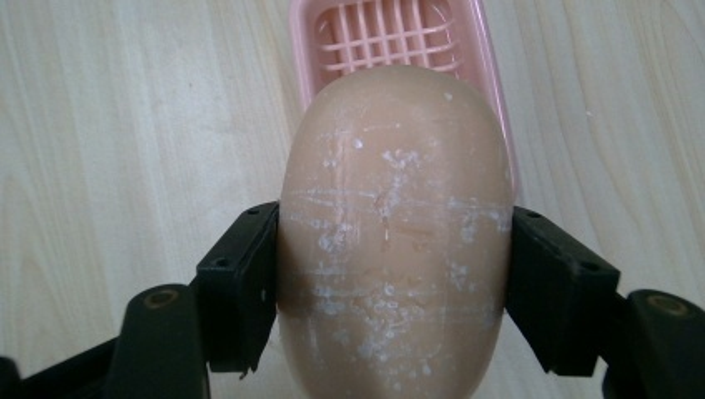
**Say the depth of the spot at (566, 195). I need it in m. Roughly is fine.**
Its depth is about 0.18 m.

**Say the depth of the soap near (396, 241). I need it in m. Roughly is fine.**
Its depth is about 0.07 m.

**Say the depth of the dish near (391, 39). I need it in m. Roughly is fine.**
Its depth is about 0.16 m.

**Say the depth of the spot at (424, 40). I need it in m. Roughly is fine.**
Its depth is about 0.16 m.

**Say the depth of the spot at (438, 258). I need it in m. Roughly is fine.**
Its depth is about 0.07 m.

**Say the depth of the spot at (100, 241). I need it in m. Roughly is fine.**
Its depth is about 0.19 m.

